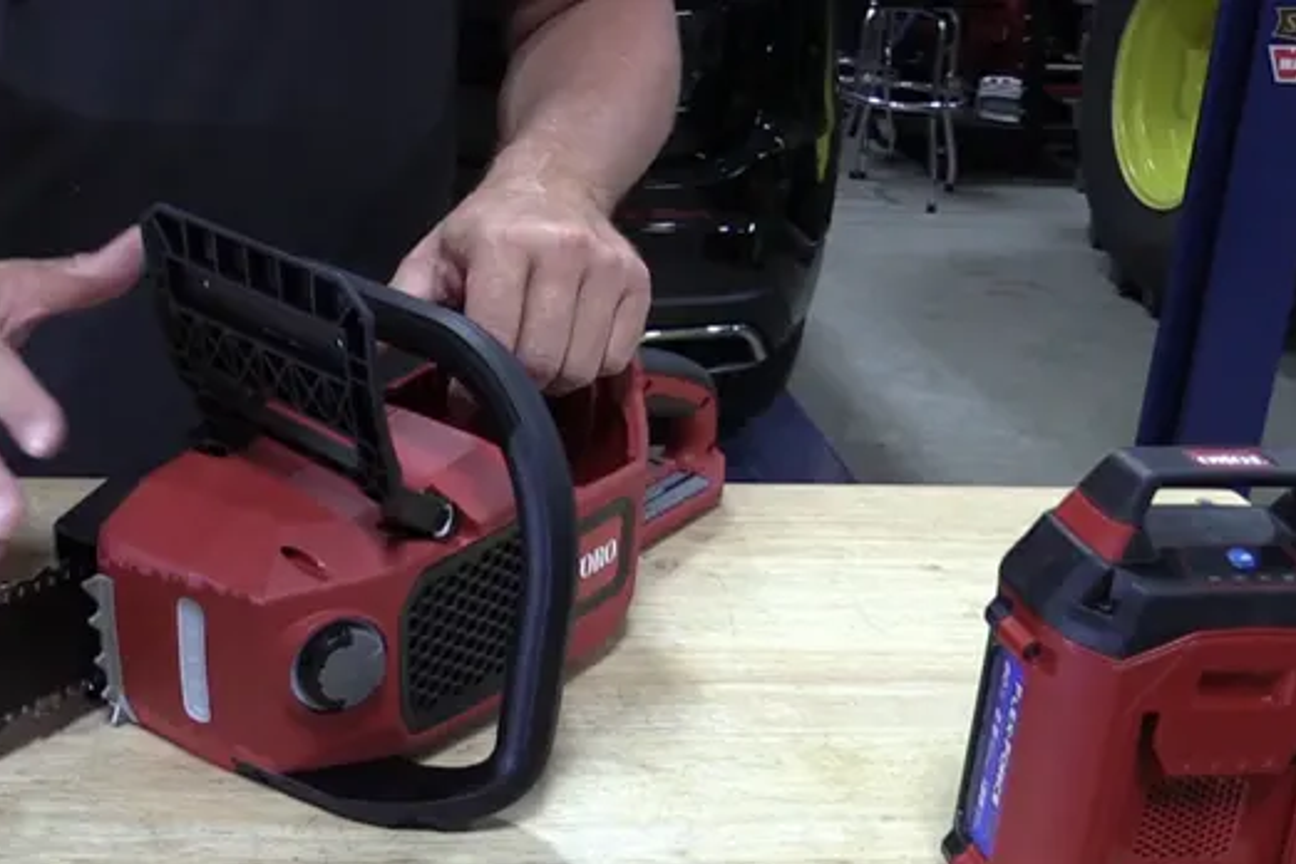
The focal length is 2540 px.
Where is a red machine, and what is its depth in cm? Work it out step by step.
Position in the image: (376, 535)
Opposite edges: (58, 540), (713, 505)
Size in pixels = √((713 − 58)² + (540 − 505)²) = 656 px
Real size ≈ 33.3 cm
Distance from the camera = focal length × real size ÷ size in pixels = 2540 × 33.3 ÷ 656 = 128.9 cm
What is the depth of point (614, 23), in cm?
162.5
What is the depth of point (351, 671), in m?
1.26
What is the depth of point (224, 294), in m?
1.28
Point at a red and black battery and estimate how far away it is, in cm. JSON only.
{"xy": [1173, 706], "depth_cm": 111.9}
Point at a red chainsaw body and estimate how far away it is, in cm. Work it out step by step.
Position in the image: (341, 564)
Opposite edges: (122, 654), (718, 455)
Size in pixels = √((718 − 122)² + (654 − 455)²) = 628 px
Real size ≈ 32.0 cm
Distance from the camera = focal length × real size ÷ size in pixels = 2540 × 32.0 ÷ 628 = 129.4 cm
